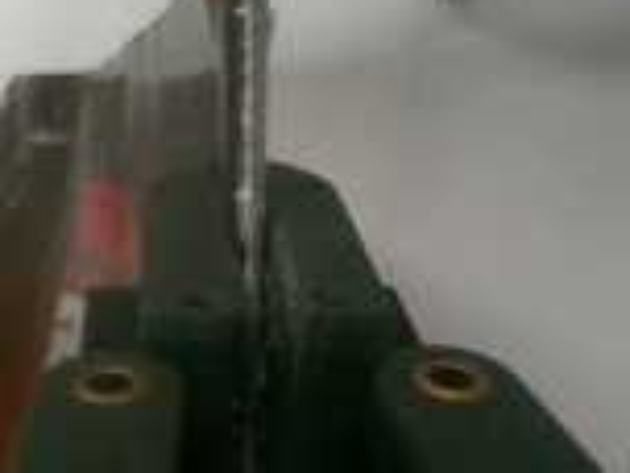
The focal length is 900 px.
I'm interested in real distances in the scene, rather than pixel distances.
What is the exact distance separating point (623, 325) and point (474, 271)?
0.109 ft

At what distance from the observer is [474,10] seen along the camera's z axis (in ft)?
0.81

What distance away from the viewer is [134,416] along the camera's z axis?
6.6 cm

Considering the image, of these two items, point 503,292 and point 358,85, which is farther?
point 358,85

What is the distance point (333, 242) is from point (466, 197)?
0.14 m

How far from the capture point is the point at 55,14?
31.9cm

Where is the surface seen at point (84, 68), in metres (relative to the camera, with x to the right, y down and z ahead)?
(-0.079, -0.058, 0.302)

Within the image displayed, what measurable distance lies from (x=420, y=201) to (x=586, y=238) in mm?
39

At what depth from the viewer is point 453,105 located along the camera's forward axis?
24.0cm

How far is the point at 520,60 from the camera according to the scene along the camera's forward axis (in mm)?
237

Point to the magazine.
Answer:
(234, 31)

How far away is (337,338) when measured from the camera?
79 millimetres

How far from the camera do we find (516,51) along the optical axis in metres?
0.24

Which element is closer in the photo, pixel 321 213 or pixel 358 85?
pixel 321 213

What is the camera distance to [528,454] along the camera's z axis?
0.07 metres

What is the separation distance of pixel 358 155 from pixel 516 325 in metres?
0.06

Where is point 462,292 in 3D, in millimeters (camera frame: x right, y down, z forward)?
(33, 13, 220)
